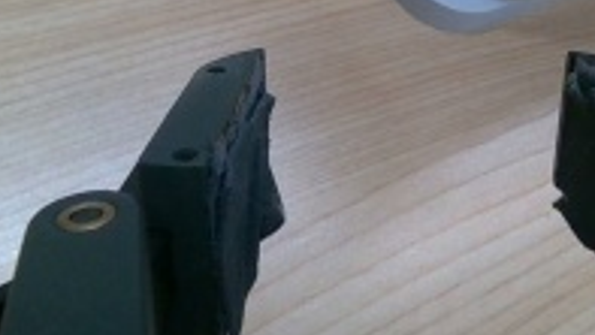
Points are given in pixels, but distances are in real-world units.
Can you measure point x=575, y=245 to point x=548, y=333?
Answer: Approximately 27 mm.
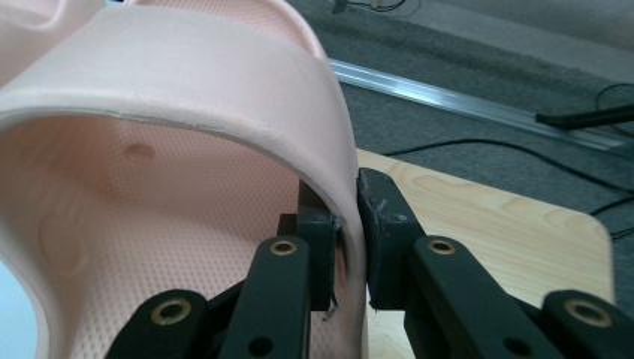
Can you measure point x=326, y=281 to point x=456, y=111?
Answer: Approximately 1241 mm.
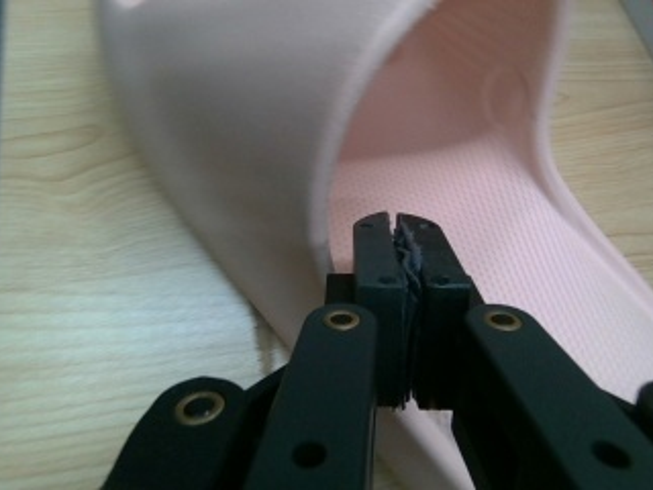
Can you measure point x=125, y=421 to point x=47, y=90?
Answer: Approximately 109 mm.
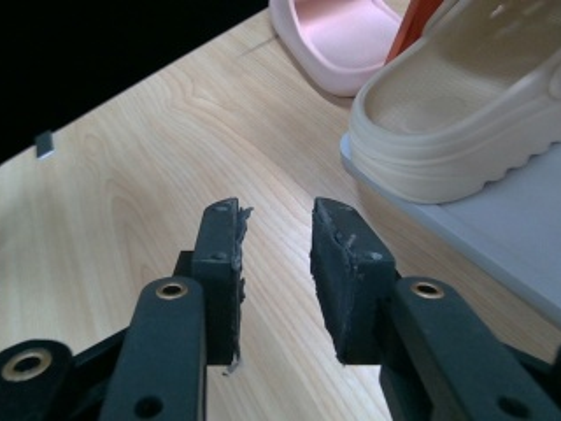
Can you measure point x=482, y=225 to point x=461, y=253?
Answer: Approximately 19 mm.
